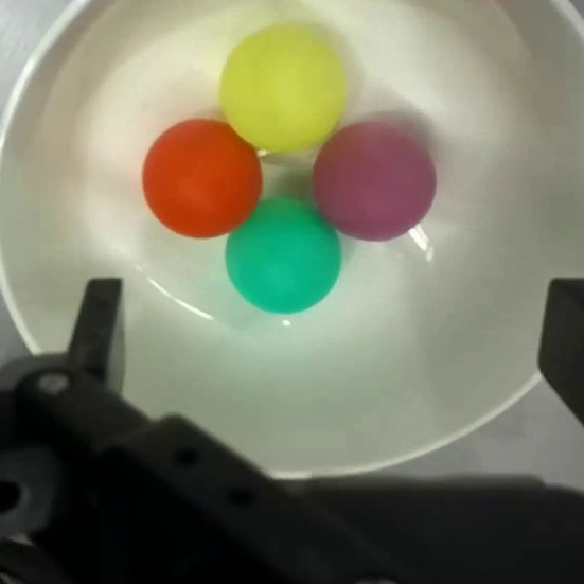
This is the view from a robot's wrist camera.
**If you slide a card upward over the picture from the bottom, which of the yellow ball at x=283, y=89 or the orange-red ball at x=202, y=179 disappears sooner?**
The orange-red ball.

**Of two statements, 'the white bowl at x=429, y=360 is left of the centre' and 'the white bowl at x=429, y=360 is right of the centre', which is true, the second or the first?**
The second.

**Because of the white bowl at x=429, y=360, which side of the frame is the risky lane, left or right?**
Right.

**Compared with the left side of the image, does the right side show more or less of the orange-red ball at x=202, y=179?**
Less.

